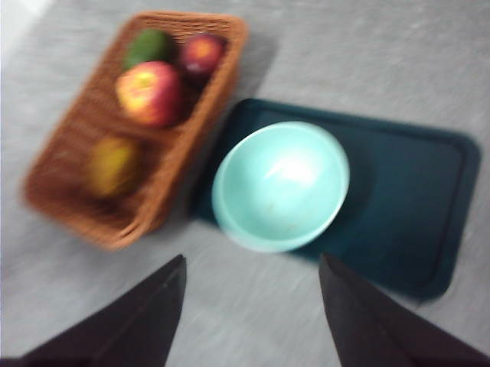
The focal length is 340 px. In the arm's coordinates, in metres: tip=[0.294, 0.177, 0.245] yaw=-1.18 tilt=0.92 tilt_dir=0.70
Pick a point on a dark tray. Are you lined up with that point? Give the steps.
Dark tray: pixel (395, 231)
Spot straight below the gripper: (340, 327)
Error right in the picture ≈ 0.059 m
Error up in the picture ≈ 0.081 m
Picture right, in the arm's axes = (cos(yaw), sin(yaw)) = (cos(-1.18), sin(-1.18)) = (0.381, -0.925)
Picture up, in the arm's axes = (-sin(yaw), cos(yaw)) = (0.925, 0.381)
Move = error right × picture right + error up × picture up = 0.059 × (0.381, -0.925) + 0.081 × (0.925, 0.381) = (0.097, -0.024) m
Target = tip + move = (0.294, 0.177) + (0.097, -0.024) = (0.391, 0.153) m
Distance to move = √(0.097² + (-0.024)²) = 0.100 m
Lined up (within 0.02 m)? 0.100 ≥ 0.02, so no
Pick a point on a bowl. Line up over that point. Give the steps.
Bowl: pixel (281, 181)
Spot straight below the gripper: (340, 327)
Error right in the picture ≈ -0.044 m
Error up in the picture ≈ 0.143 m
Picture right, in the arm's axes = (cos(yaw), sin(yaw)) = (cos(-1.18), sin(-1.18)) = (0.381, -0.925)
Picture up, in the arm's axes = (-sin(yaw), cos(yaw)) = (0.925, 0.381)
Move = error right × picture right + error up × picture up = -0.044 × (0.381, -0.925) + 0.143 × (0.925, 0.381) = (0.116, 0.095) m
Target = tip + move = (0.294, 0.177) + (0.116, 0.095) = (0.410, 0.272) m
Distance to move = √(0.116² + 0.095²) = 0.150 m
Lined up already (within 0.02 m)? 0.150 ≥ 0.02, so no
